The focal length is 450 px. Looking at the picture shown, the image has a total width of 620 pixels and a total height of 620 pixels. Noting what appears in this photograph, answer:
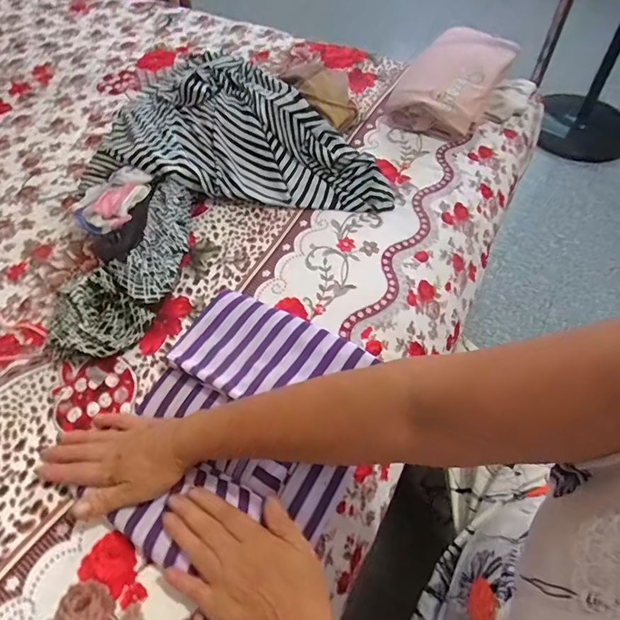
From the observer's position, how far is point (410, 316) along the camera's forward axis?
0.512 m

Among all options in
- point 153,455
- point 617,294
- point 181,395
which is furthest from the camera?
point 617,294

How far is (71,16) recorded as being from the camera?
98.5cm

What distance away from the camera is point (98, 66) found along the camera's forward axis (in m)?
0.854

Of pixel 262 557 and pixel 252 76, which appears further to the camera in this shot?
pixel 252 76

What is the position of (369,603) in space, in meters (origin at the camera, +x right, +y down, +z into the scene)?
(0.105, 0.519, 0.792)

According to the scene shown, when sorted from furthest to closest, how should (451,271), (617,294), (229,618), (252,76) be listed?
(617,294) → (252,76) → (451,271) → (229,618)

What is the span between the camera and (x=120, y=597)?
369 mm

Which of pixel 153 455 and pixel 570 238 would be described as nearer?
pixel 153 455

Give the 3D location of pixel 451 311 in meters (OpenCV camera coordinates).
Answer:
(0.174, 0.002, 0.549)

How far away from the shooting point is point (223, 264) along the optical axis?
57.6 cm

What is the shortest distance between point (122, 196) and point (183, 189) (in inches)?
3.23

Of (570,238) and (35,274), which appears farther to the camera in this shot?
(570,238)

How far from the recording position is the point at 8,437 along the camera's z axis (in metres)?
0.453

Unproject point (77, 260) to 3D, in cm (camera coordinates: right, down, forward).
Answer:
(-30.7, -6.6, 59.1)

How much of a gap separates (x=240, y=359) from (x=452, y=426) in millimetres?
252

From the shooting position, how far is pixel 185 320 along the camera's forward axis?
1.743 ft

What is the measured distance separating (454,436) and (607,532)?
9.0cm

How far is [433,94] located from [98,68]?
629 millimetres

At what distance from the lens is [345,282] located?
53.6cm

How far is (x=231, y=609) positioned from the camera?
0.346 meters

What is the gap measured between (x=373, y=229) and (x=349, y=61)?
16.29 inches

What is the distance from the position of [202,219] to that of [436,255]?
1.048ft
